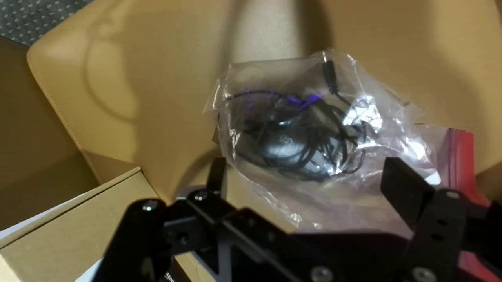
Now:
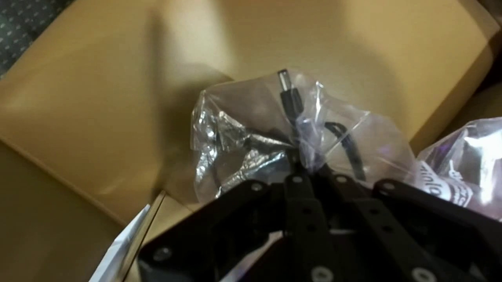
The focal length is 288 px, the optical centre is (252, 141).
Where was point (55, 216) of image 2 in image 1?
[42, 156]
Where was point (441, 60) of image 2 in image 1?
[484, 130]
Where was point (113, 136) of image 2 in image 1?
[120, 105]
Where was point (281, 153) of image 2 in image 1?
moved
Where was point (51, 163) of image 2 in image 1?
[64, 112]
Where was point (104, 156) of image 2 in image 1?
[107, 120]
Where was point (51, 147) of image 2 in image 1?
[69, 98]
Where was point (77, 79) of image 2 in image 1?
[108, 46]
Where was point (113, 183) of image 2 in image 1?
[106, 147]
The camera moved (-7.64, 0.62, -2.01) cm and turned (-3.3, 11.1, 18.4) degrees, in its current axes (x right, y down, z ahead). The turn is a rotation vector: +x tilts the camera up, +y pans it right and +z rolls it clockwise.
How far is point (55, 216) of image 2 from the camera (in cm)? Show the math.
In image 1: (42, 156)
Lens distortion: small
With the camera's turn undone = (42, 156) rotated by (3.3, -11.1, -18.4) degrees = (-39, 228)
Disparity in x = -39 − 55 = -94 px
Pixels from centre = -39 − 252 = -291 px
Depth = (focal length × move right − pixels from centre × move ahead) ÷ disparity = (288 × (-7.64) − (-291) × (-2.01)) ÷ (-94) = (-2200.32 − 584.91) ÷ (-94) = -2785.23 ÷ (-94) = 29.6 cm
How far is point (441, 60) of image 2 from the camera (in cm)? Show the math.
In image 1: (484, 130)
Lens distortion: small
With the camera's turn undone = (484, 130) rotated by (3.3, -11.1, -18.4) degrees = (391, 59)
Disparity in x = 391 − 441 = -50 px
Pixels from centre = 391 − 252 = 139 px
Depth = (focal length × move right − pixels from centre × move ahead) ÷ disparity = (288 × (-7.64) − 139 × (-2.01)) ÷ (-50) = (-2200.32 − (-279.39)) ÷ (-50) = -1920.93 ÷ (-50) = 38.4 cm
